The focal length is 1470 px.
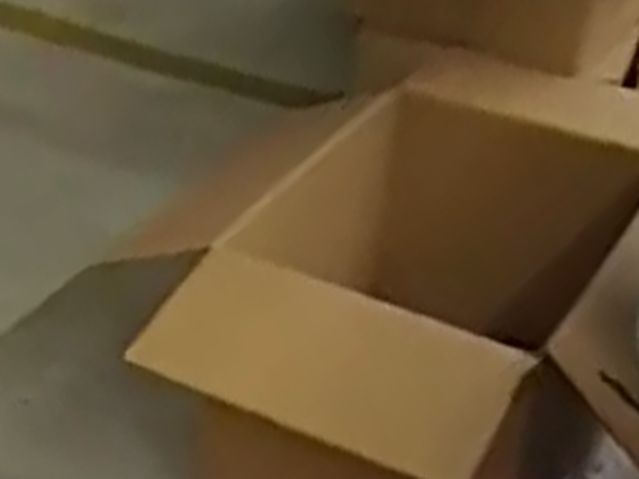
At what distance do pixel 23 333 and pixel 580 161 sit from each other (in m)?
0.80

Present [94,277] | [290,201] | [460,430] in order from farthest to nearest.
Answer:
[94,277] > [290,201] > [460,430]

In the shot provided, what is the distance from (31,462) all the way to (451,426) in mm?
677

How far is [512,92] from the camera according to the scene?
2005mm

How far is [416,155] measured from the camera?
172.7cm

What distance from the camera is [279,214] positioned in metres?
1.62

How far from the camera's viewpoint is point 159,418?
5.715 feet

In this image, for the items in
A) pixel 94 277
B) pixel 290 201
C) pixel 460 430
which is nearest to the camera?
pixel 460 430

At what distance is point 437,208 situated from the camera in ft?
5.71

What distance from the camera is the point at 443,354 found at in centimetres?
132.0

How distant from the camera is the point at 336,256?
1.69 metres

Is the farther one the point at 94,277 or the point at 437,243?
the point at 94,277

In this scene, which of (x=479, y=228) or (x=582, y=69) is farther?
(x=582, y=69)

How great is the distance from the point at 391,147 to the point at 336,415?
472mm

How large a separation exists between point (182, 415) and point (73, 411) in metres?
0.17

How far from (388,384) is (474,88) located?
2.435 feet

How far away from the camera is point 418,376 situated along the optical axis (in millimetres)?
1320

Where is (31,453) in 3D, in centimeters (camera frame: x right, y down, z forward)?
(-35.5, 26.4, 178.8)

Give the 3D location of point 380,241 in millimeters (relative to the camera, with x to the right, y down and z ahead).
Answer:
(70, 3, 1719)

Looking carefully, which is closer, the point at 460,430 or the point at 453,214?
the point at 460,430

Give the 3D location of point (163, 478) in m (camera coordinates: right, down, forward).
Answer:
(-0.182, 0.279, 1.701)

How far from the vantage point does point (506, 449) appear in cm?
149.2

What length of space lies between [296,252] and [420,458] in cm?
40.2
